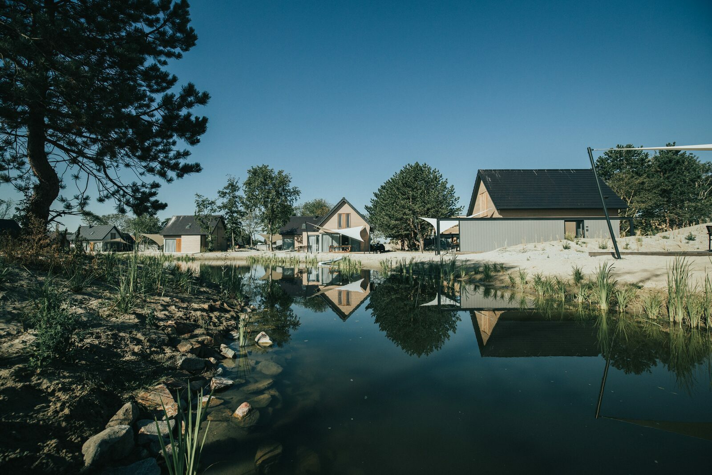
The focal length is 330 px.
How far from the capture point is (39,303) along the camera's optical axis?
332 cm

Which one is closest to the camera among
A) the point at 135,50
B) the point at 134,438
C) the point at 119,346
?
the point at 134,438

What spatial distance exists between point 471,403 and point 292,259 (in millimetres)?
20710

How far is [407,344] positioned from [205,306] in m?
3.53

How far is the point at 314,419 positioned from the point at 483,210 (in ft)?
81.6

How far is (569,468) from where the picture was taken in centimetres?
206

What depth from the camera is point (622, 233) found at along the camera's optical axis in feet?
69.9

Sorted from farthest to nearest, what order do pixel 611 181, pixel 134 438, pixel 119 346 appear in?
pixel 611 181 → pixel 119 346 → pixel 134 438

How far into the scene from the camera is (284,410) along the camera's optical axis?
111 inches

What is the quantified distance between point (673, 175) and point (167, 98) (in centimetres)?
4932

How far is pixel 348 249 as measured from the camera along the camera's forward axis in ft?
102

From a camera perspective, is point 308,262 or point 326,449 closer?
point 326,449

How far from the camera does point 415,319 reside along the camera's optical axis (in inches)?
237

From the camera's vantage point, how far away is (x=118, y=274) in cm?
554

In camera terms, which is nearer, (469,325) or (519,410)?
(519,410)

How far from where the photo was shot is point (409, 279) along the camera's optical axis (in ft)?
38.8

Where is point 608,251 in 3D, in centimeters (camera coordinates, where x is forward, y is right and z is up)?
(1197, 911, -50)

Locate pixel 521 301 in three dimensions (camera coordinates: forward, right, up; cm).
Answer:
(715, 358, -138)

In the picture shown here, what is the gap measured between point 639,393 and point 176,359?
14.7 feet

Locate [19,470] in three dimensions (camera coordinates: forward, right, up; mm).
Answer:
(1694, -1722, -1193)

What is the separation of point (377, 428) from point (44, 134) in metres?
6.95

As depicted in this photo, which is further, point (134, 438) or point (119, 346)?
point (119, 346)

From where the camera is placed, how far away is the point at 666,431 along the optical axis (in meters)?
2.43
